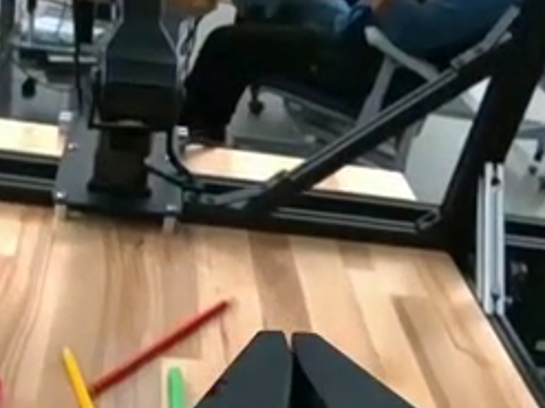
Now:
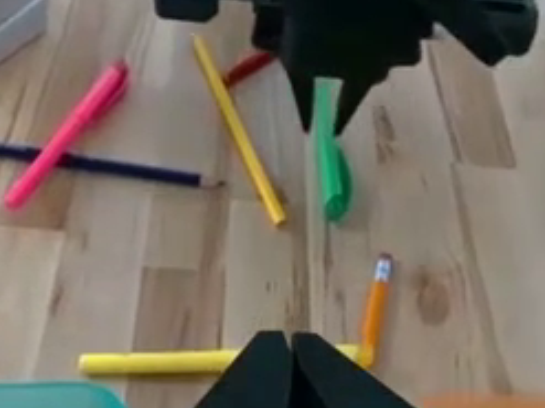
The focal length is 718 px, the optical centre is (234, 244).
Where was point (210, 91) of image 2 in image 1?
[76, 401]
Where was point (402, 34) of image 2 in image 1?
hidden
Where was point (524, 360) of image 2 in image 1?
out of view
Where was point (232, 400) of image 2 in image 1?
on the gripper
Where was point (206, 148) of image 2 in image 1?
out of view
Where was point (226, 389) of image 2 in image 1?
on the gripper
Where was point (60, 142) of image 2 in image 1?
out of view
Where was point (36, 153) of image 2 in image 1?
out of view
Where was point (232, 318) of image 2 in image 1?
out of view
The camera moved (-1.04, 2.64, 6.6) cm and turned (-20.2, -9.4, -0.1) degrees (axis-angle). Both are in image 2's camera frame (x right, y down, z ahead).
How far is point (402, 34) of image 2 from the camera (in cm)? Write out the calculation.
In image 1: hidden, so can't triangulate
Depth ≈ 33.9 cm
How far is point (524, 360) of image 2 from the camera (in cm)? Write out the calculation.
In image 1: out of view, so can't triangulate
Depth ≈ 36.0 cm
